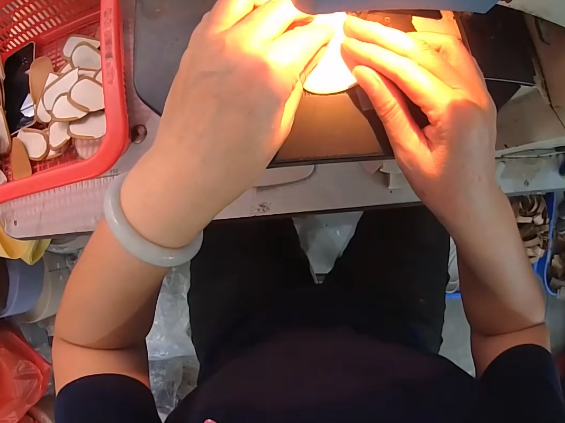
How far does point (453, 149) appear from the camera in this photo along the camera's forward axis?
16.2 centimetres

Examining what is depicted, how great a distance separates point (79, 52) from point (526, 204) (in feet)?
4.200

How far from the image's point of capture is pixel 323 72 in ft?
0.655

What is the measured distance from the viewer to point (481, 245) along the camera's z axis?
0.648 ft

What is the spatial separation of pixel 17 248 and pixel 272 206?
0.534 meters

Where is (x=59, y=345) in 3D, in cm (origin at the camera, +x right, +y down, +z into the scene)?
(-19.6, 12.2, 22.3)

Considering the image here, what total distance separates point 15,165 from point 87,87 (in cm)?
17.0

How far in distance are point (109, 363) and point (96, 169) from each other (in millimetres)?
169

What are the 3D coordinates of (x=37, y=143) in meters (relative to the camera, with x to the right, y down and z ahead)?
(-0.325, -0.095, 0.341)

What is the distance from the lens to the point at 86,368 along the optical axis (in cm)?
21.2

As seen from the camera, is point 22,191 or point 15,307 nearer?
point 22,191

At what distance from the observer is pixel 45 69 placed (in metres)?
0.340

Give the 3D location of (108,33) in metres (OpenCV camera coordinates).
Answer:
(-0.160, -0.172, 0.244)

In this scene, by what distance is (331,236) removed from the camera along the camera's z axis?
1141mm

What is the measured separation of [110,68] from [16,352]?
2.743 feet

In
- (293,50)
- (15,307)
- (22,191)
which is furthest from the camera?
(15,307)

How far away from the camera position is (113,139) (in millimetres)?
248

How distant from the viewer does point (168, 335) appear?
31.48 inches

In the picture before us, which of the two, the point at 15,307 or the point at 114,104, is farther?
the point at 15,307

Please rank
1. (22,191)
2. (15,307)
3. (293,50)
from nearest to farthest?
(293,50)
(22,191)
(15,307)

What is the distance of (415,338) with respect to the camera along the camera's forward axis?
0.414m

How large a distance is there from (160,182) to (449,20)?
0.817 ft
